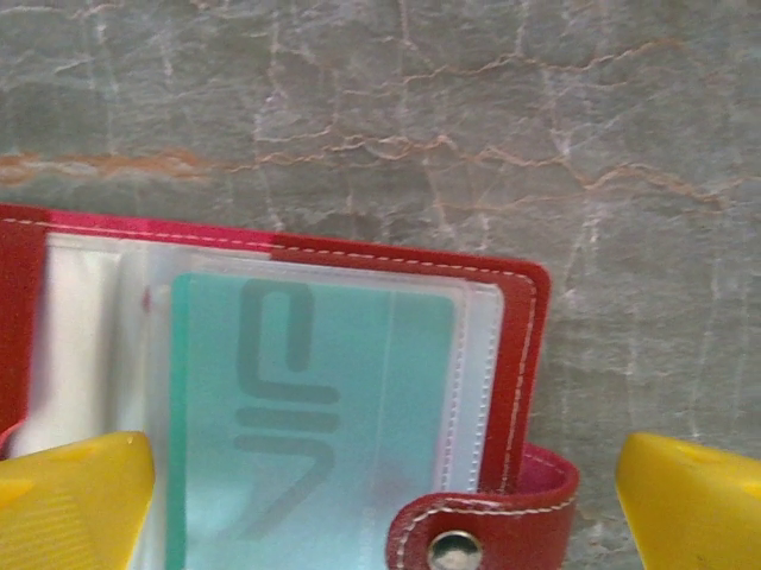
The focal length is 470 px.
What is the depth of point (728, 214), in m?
0.10
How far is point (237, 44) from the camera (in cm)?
9.1
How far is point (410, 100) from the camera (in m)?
0.10
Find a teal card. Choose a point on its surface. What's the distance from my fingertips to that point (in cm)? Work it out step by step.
Where the fingertips would meet: pixel (387, 455), depth ≈ 9.3 cm
Teal card: pixel (310, 385), depth ≈ 9.3 cm
Forward = object depth - fingertip depth = 9.3 - 9.3 = 0.0 cm
Right of the fingertips ≈ -1.5 cm
Down from the fingertips ≈ -1.4 cm
Distance = √(forward² + right² + down²) = √(0.0² + (-1.5)² + (-1.4)²) = 2.1 cm
